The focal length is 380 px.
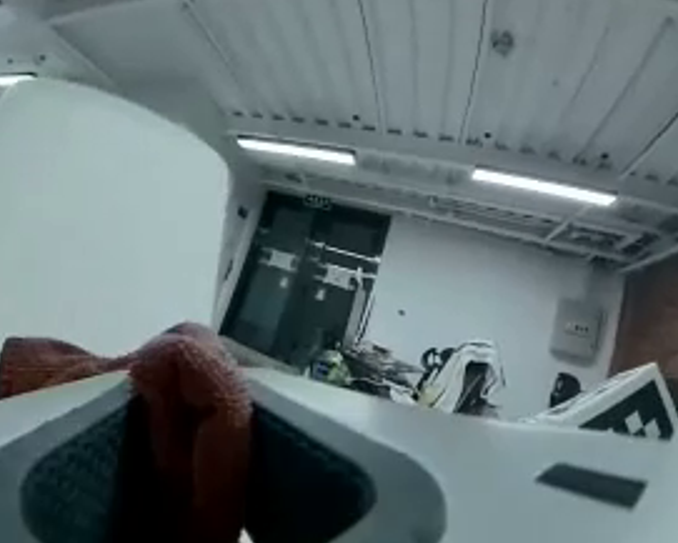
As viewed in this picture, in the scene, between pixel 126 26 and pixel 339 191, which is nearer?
pixel 126 26

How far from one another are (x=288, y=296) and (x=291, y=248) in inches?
25.76

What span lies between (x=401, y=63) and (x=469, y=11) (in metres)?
0.683

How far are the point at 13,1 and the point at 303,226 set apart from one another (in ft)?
14.422

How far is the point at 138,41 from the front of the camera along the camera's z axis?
2.640m

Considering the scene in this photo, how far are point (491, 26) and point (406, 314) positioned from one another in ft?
11.594

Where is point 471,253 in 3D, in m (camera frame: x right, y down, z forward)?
(1.677, -0.188, 5.088)

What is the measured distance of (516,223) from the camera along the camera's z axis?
480.1cm

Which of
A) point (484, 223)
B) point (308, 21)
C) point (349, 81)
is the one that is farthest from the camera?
point (484, 223)

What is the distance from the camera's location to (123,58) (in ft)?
9.618

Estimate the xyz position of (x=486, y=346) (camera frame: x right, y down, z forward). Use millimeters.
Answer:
(702, 358, 1920)

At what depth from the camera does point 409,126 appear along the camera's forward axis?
137.04 inches

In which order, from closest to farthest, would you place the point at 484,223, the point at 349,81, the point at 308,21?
the point at 308,21 → the point at 349,81 → the point at 484,223

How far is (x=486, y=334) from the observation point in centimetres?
496.7

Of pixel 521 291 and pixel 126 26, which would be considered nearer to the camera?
pixel 126 26

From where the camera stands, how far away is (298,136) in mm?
3758

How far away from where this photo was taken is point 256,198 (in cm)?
518.4

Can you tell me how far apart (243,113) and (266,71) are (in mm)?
928

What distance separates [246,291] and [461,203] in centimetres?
302.1

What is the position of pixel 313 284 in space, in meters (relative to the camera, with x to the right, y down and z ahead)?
(-0.326, 0.170, 5.241)

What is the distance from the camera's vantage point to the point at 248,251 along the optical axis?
210.92 inches

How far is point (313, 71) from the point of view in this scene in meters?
2.873

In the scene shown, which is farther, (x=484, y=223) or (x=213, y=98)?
(x=484, y=223)
